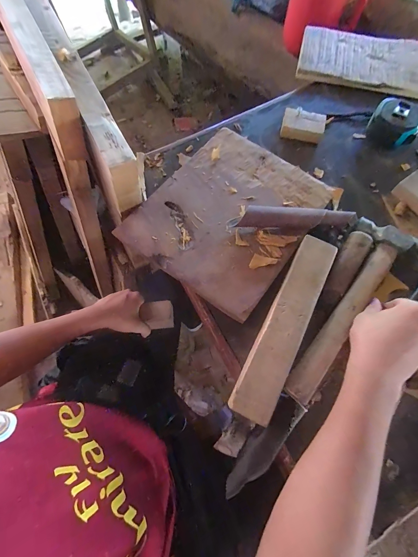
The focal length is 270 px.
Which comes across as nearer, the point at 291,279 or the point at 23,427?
the point at 23,427

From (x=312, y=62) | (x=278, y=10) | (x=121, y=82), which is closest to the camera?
(x=312, y=62)

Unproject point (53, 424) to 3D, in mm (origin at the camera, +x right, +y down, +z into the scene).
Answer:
(-165, 154, 283)

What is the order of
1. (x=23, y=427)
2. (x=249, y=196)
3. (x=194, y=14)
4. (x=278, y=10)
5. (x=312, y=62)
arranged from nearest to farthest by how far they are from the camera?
(x=23, y=427) < (x=249, y=196) < (x=312, y=62) < (x=278, y=10) < (x=194, y=14)

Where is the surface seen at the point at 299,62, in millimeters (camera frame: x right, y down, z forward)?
(176, -419, 516)

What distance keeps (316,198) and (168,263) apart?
0.807 feet

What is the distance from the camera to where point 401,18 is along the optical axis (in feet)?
1.969

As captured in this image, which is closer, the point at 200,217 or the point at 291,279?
the point at 291,279

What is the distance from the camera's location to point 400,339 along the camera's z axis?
0.900ft

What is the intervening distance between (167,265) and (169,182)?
0.459 ft

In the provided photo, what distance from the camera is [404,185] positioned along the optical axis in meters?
0.419

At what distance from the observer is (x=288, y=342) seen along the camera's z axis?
1.069 feet

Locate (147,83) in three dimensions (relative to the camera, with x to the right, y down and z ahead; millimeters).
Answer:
(-329, -1044, 1426)

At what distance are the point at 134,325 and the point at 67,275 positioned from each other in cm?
51.7

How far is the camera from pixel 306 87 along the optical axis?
20.14 inches

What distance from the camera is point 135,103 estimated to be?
145.4cm

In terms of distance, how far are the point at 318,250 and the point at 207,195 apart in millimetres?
185

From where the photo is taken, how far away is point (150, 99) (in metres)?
1.436

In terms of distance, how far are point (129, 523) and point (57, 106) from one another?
48.0 cm

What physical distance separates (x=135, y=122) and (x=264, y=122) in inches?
49.33

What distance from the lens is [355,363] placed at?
28.4cm

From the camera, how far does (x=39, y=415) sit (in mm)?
275
